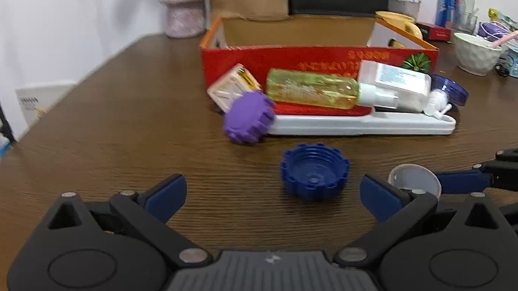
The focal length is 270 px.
(1) If the fingers spread to 1 inch, is the blue cap at pixel column 314, row 171 narrow enough for them?
Solution: No.
(2) Seen from the wrist camera, is moving the purple cap at pixel column 249, row 117 toward the white tray at pixel column 363, row 125 a move to the right or to the left?
Solution: Right.
(3) would the red box at pixel column 312, row 60 travel farther from the camera or closer to it on its way to the blue cap at pixel column 314, row 171?
Solution: Closer.
(4) Does the green bottle have a width larger than 1.7 inches?
Solution: No.
(5) vertically in the picture, does the white tray at pixel column 363, row 125 go down or up to reach the red box at pixel column 312, row 60?
Solution: Up.
(6) In this photo, would you say the red box at pixel column 312, row 60 is down or up from the purple cap at pixel column 249, row 117?
Solution: Up.
